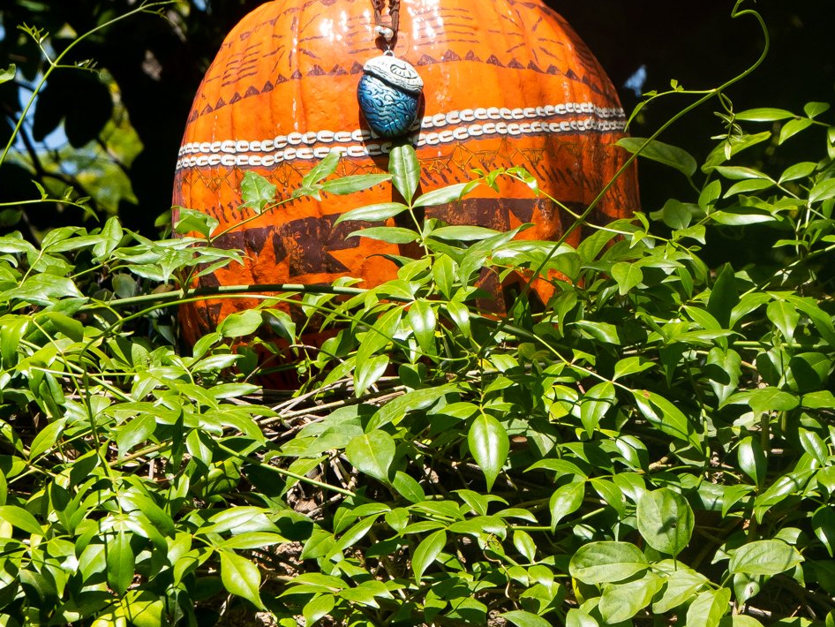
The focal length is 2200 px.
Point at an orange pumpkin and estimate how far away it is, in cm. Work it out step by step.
Location: (457, 135)
Endpoints: (177, 169), (606, 78)
Size in the image = √((606 − 177)² + (169 − 78)²) = 439 px
True size ≈ 35.2 cm
Depth = focal length × true size ÷ size in the image = 2200 × 35.2 ÷ 439 = 176.4 cm
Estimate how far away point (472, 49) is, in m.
1.757
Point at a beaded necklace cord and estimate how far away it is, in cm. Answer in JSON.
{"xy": [386, 66], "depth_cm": 171.5}
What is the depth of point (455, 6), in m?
1.778
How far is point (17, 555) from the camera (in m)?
1.369
